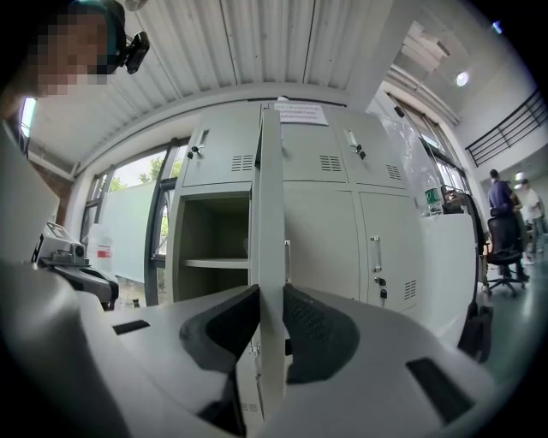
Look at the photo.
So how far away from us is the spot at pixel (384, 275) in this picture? That's 30.2 centimetres.
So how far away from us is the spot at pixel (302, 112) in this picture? That's 44.2 centimetres.
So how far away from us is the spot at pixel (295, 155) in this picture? That's 39.2 centimetres.
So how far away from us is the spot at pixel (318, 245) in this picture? That's 32.6 centimetres.
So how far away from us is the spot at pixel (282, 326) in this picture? That's 9.7 centimetres.
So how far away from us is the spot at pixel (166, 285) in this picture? That's 30.5 centimetres.
